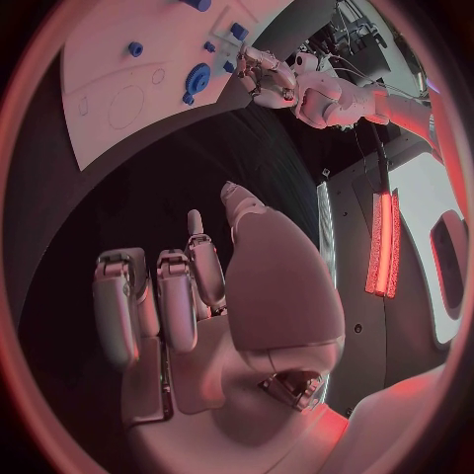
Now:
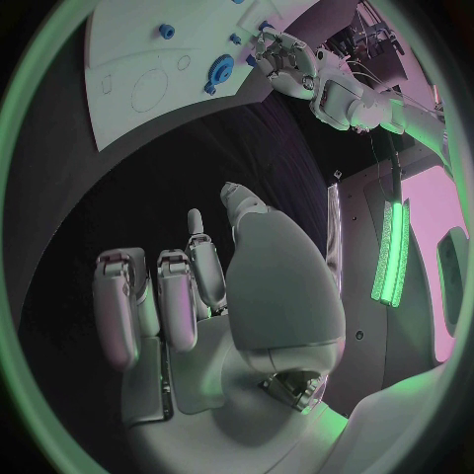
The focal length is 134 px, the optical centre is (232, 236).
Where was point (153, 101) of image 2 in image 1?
[131, 116]
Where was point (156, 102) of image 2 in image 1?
[134, 117]
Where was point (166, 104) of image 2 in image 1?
[144, 118]
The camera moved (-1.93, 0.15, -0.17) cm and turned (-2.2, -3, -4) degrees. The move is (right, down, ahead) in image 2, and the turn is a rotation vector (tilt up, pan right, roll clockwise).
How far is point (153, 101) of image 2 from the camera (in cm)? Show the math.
Same point in image 1: (131, 116)
Lens distortion: too large to triangulate
Depth by eye ≈ 15.1 cm
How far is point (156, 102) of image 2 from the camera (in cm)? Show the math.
Same point in image 1: (134, 117)
Lens distortion: too large to triangulate
Depth by eye ≈ 15.8 cm
